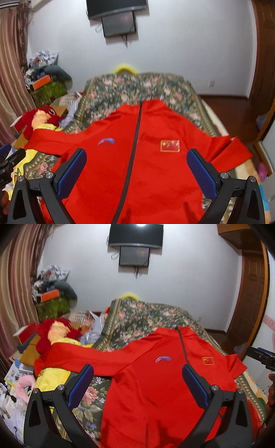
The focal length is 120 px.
camera to the surface at (195, 84) distance pls
Give it in cm.
Answer:
154 centimetres
camera to the surface at (127, 56) distance pls
Give it in cm.
Answer:
141 centimetres
camera to the red jacket at (139, 162) distance pls
Give it in cm.
Answer:
31 centimetres
